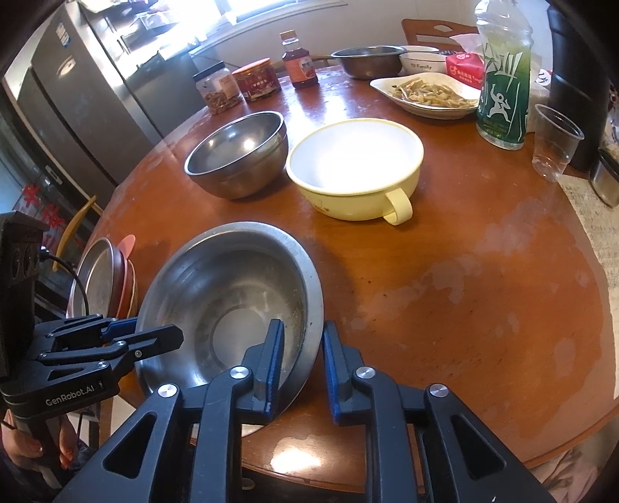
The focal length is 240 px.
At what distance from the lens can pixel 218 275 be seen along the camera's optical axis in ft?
0.602

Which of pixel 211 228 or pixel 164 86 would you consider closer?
pixel 211 228

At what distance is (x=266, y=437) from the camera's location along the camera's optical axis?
124mm

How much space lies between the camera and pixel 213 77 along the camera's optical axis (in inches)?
16.92

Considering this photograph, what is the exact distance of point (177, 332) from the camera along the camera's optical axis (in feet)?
0.478

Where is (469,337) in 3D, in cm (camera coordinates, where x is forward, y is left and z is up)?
(12.0, -10.4, -4.6)

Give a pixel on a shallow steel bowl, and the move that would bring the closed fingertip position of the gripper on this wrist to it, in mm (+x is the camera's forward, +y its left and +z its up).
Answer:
(231, 293), offset (55, 60, 13)

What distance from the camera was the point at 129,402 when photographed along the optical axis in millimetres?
162

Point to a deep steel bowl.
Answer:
(240, 151)

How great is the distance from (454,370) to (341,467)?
0.296ft

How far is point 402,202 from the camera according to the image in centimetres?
14.3

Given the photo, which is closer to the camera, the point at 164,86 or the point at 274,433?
the point at 274,433

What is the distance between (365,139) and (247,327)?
195 mm

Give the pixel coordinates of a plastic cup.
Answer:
[555,142]

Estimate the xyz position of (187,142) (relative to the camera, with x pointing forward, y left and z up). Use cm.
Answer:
(46.4, 27.9, 28.9)

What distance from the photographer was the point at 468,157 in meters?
0.195

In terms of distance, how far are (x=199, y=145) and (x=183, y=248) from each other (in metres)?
0.151

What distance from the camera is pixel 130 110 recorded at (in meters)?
0.634

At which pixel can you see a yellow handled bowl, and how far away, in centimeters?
(352, 163), 21.3 centimeters

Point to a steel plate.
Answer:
(96, 271)

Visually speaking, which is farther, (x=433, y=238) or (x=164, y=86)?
(x=164, y=86)

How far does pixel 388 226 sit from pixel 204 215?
208mm

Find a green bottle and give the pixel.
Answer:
[503,77]
